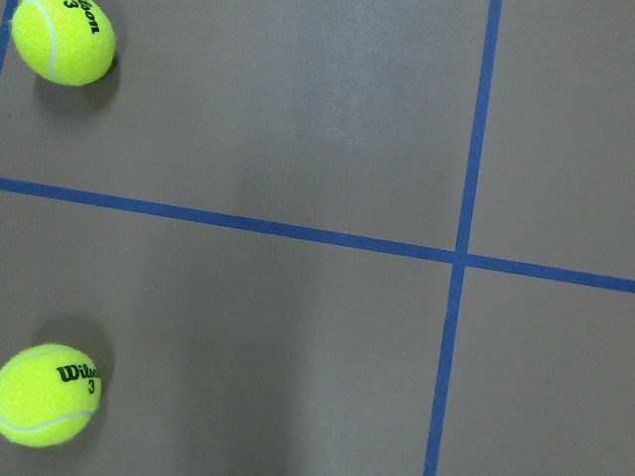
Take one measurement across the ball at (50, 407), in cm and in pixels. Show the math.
Actual size ≈ 6.7 cm
Endpoints: (50, 344), (50, 445)
Size in pixels = 445 - 344 = 101 px
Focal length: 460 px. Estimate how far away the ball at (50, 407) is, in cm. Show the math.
Depth = focal length · actual size / size in pixels = 460 · 6.7 / 101 = 30.5 cm
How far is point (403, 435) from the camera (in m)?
0.36
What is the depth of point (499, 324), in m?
0.37
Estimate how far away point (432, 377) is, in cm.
36.3
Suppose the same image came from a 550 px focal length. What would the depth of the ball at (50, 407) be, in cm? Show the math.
Depth = focal length · actual size / size in pixels = 550 · 6.7 / 101 = 36.5 cm
